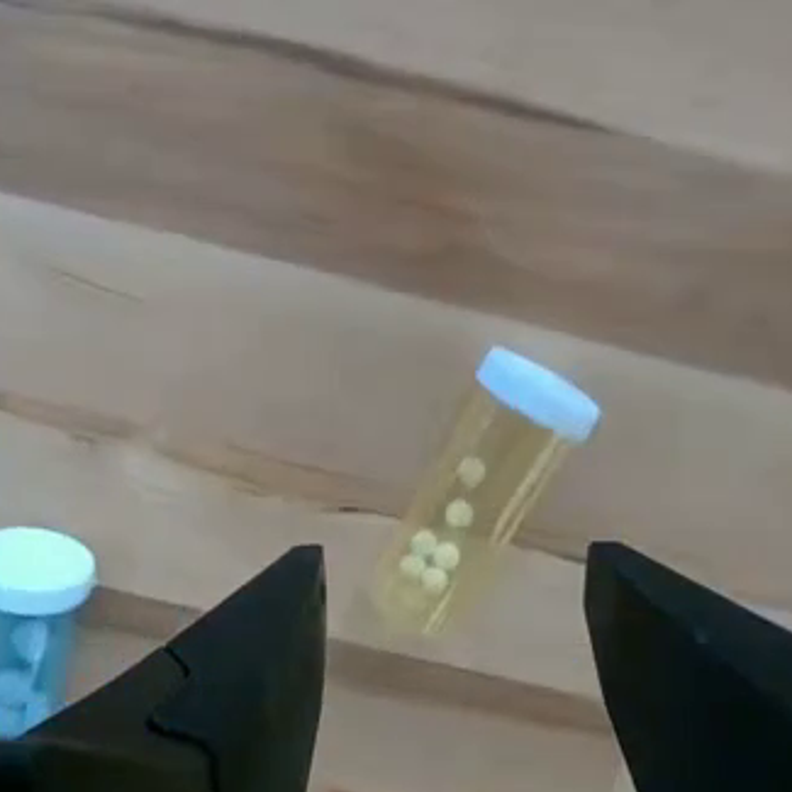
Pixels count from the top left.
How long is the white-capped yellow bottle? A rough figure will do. 8 centimetres
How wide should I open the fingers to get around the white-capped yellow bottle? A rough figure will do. 3 centimetres
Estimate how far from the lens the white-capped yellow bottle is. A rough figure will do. 18 centimetres
